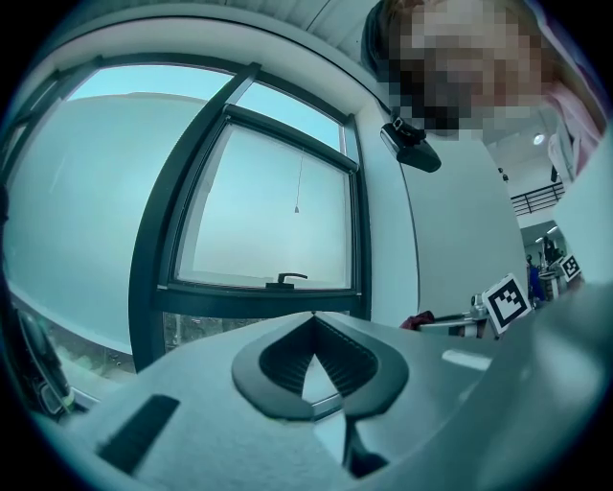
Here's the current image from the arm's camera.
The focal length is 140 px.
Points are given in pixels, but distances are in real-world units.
### Calculate the distance from the point at (370,204) to the point at (203,197). Reply in plain English.
The estimated distance from the point at (203,197) to the point at (370,204) is 699mm.

### Does the point at (203,197) lie beyond 750mm of the camera?
No

### I want to know how far the point at (239,152) is from the camera. Reply in plain English.
From the viewpoint of this photo, the point at (239,152) is 406mm away.

### Between the point at (332,198) and the point at (190,151), which is nearer the lens? Reply in plain English.
Of the point at (190,151) and the point at (332,198), the one in front from the camera's view is the point at (190,151).

### What is the depth value of the point at (370,204)? Reply in plain English.
The point at (370,204) is at a depth of 688mm.

### Find the distance between the point at (259,268) and the camera. Reply in plain English.
From the viewpoint of this photo, the point at (259,268) is 416mm away.

